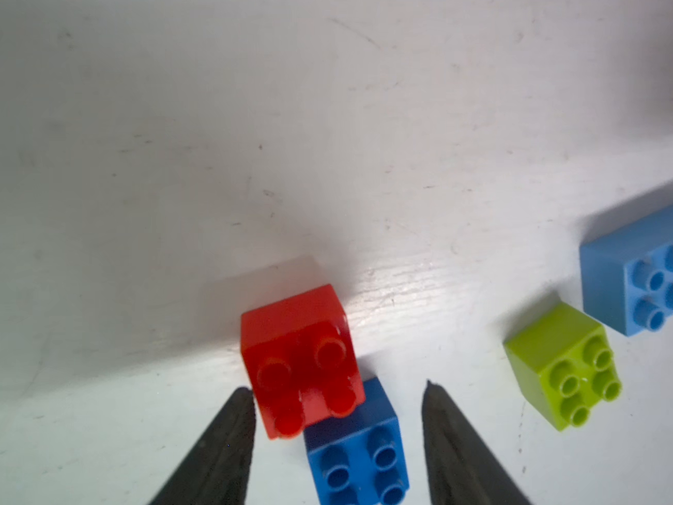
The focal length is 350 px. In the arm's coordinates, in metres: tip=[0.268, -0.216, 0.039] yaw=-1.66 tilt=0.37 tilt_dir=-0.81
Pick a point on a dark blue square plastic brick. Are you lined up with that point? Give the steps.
Dark blue square plastic brick: at (355, 451)
Going straight down, the gripper lands at: (336, 387)
Gap right in the image ~ 0.007 m
Gap up in the image ~ -0.025 m
Image right, in the arm's axes = (cos(yaw), sin(yaw)) = (cos(-1.66), sin(-1.66)) = (-0.089, -0.996)
Image up, in the arm's axes = (-sin(yaw), cos(yaw)) = (0.996, -0.089)
Move = gap right * image right + gap up * image up = 0.007 * (-0.089, -0.996) + (-0.025) * (0.996, -0.089) = (-0.026, -0.005) m
New position = tip + move = (0.268, -0.216) + (-0.026, -0.005) = (0.242, -0.221) m
Distance to move = sqrt((-0.026)**2 + (-0.005)**2) = 0.026 m
Lined up (within 0.02 m)? 0.026 >= 0.02, so no
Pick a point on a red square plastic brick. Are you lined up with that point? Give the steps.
Red square plastic brick: at (301, 358)
Going straight down, the gripper lands at: (336, 387)
Gap right in the image ~ -0.010 m
Gap up in the image ~ 0.009 m
Image right, in the arm's axes = (cos(yaw), sin(yaw)) = (cos(-1.66), sin(-1.66)) = (-0.089, -0.996)
Image up, in the arm's axes = (-sin(yaw), cos(yaw)) = (0.996, -0.089)
Move = gap right * image right + gap up * image up = -0.010 * (-0.089, -0.996) + 0.009 * (0.996, -0.089) = (0.010, 0.009) m
New position = tip + move = (0.268, -0.216) + (0.010, 0.009) = (0.278, -0.207) m
Distance to move = sqrt(0.010**2 + 0.009**2) = 0.013 m
Lined up (within 0.02 m)? 0.013 < 0.02, so yes
